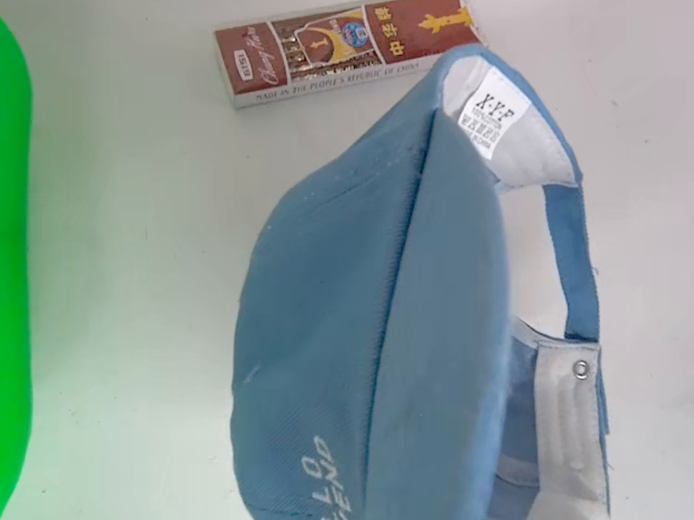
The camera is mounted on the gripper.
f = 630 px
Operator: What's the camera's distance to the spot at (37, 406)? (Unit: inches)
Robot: 13.7 inches
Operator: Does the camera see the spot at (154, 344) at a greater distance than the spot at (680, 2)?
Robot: No
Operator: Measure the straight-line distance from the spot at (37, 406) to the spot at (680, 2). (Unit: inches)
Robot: 22.2 inches
